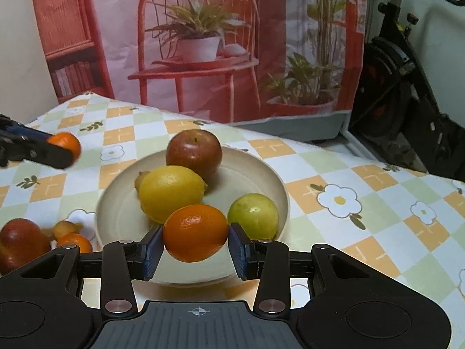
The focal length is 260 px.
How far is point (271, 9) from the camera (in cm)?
76.2
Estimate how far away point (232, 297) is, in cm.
19.6
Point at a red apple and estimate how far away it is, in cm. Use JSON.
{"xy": [22, 242], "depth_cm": 19.2}
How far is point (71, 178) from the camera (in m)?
0.348
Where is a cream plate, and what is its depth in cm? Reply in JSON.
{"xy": [241, 174], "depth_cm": 30.7}
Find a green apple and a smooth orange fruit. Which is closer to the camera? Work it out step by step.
Green apple: at (255, 212), depth ≈ 21.7 cm
Smooth orange fruit: at (195, 232), depth ≈ 12.9 cm
Comparison: 12.9 < 21.7
Closer: smooth orange fruit
